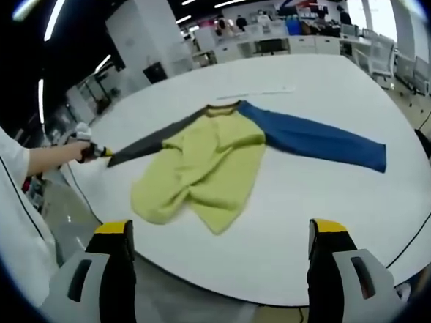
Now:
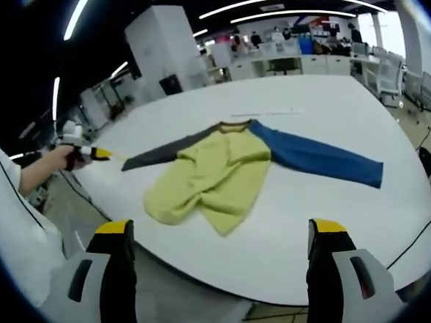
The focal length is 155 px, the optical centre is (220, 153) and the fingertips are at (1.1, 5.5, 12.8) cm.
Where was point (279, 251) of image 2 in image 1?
[279, 248]
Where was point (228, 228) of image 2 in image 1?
[222, 225]
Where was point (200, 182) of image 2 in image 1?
[187, 173]
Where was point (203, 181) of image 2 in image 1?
[191, 172]
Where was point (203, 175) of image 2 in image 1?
[190, 165]
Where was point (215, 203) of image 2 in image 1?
[205, 197]
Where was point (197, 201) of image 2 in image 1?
[185, 195]
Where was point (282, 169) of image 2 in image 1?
[278, 153]
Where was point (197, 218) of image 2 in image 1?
[188, 215]
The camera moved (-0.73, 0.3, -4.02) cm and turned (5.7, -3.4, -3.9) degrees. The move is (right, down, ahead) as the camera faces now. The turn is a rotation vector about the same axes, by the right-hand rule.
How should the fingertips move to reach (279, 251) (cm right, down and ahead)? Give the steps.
Same point in image 1: (279, 248)
Lens distortion: significant, but it mostly cancels in the depth
Without the rotation = (279, 248) rotated by (-5.7, 3.4, 3.9) degrees = (287, 278)
Parallax in y = 278 - 251 = 27 px
Pixels from centre = 278 - 153 = 125 px
Depth = (focal length * move down - pixels from centre * move ahead) / parallax = (155 * 0.3 - 125 * (-4.02)) / 27 = (46.5 - (-502.5)) / 27 = 549 / 27 = 20.3 cm
Right of the camera ≈ 9.6 cm
Down from the camera ≈ 16.0 cm
Offset = (right, down, depth) - fingertips = (9.6, 16.0, 20.3) - (1.1, 5.5, 12.8) = (8.5, 10.5, 7.5) cm
Between the fingers? no
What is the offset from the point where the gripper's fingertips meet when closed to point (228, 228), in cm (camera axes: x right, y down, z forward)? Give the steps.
Same point in image 1: (222, 225)
Lens distortion: too large to triangulate
Depth ≈ 27.3 cm
Right of the camera ≈ 1.5 cm
Down from the camera ≈ 14.5 cm
Offset = (right, down, depth) - fingertips = (1.5, 14.5, 27.3) - (1.1, 5.5, 12.8) = (0.4, 9.0, 14.5) cm
Between the fingers? no
